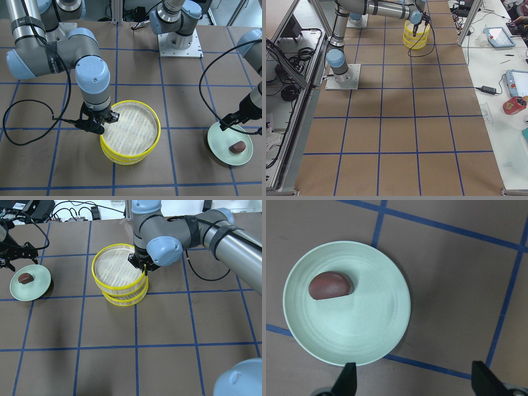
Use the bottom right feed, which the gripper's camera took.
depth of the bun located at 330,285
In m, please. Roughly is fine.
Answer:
0.28m
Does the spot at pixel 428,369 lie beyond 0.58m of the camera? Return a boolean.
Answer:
False
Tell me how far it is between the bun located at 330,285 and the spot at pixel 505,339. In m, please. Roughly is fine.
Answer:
0.31m
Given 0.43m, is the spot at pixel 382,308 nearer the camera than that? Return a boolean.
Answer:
True
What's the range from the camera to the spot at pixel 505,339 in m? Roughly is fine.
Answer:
0.33m
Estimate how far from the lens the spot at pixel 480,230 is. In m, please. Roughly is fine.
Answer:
0.32m
